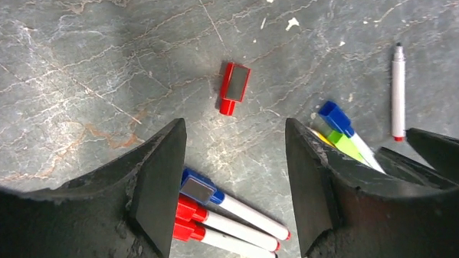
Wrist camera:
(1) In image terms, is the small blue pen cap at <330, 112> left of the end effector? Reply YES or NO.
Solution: NO
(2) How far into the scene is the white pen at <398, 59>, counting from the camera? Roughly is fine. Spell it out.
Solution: twenty-four centimetres
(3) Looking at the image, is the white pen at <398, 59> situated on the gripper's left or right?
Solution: right
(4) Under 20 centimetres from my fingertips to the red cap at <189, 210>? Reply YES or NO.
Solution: YES
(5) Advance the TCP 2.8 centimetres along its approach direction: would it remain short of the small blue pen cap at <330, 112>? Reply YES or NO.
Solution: YES
